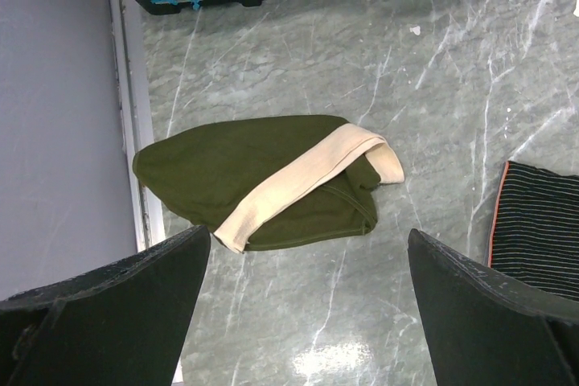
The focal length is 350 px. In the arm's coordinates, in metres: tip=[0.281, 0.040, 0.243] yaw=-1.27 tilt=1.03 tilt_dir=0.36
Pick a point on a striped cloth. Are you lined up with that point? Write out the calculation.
Striped cloth: pixel (576, 233)
Where the gripper would land if it went straight down: (335, 242)
Gap right in the picture ≈ 0.246 m
Gap up in the picture ≈ 0.012 m
Picture right, in the arm's axes = (cos(yaw), sin(yaw)) = (cos(-1.27), sin(-1.27)) = (0.296, -0.955)
Picture up, in the arm's axes = (-sin(yaw), cos(yaw)) = (0.955, 0.296)
Move = gap right · picture right + gap up · picture up = 0.246 · (0.296, -0.955) + 0.012 · (0.955, 0.296) = (0.084, -0.231) m
New position = tip + move = (0.281, 0.040) + (0.084, -0.231) = (0.365, -0.191) m
Distance to move = √(0.084² + (-0.231)²) = 0.246 m
Lined up (within 0.02 m)? 0.246 ≥ 0.02, so no
